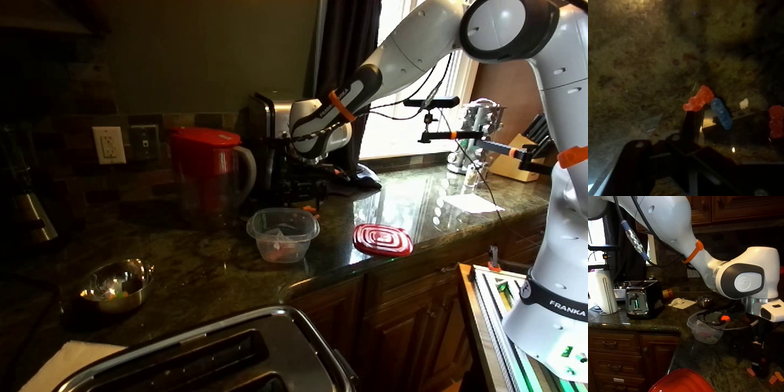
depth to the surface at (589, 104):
188 mm.
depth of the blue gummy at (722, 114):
164 mm.
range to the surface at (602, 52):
168 mm.
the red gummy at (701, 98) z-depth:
164 mm.
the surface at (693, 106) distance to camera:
168 mm.
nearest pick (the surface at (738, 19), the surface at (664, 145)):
The surface at (664, 145).
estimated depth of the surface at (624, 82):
175 mm.
